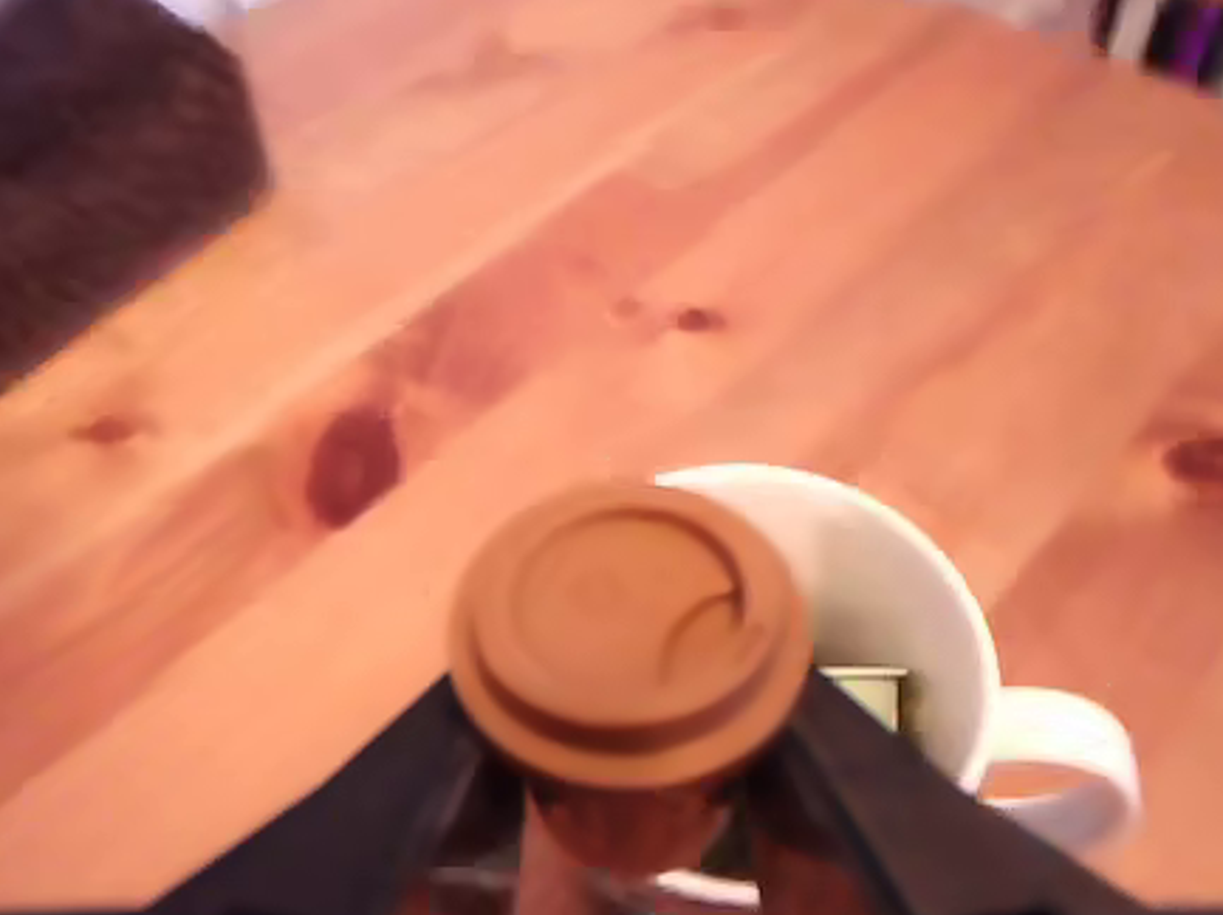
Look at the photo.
camera range to the brown coffee capsule at [628, 631]: 0.106m
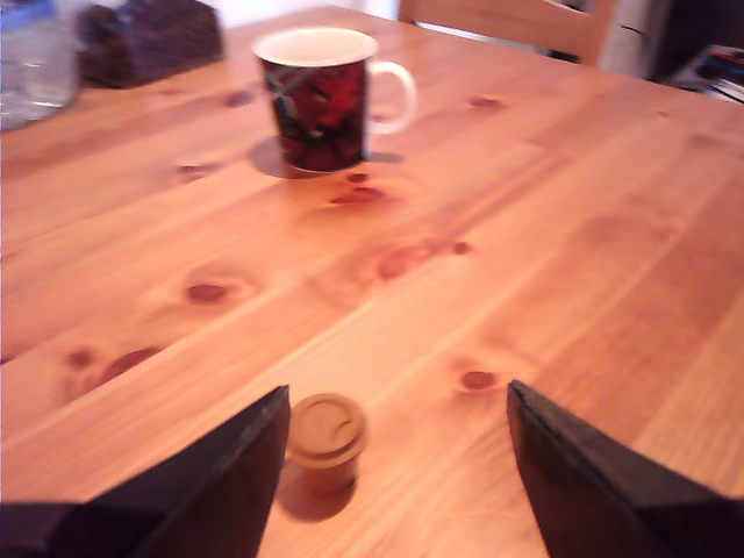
camera range to the capsule at [326, 433]: 0.183m
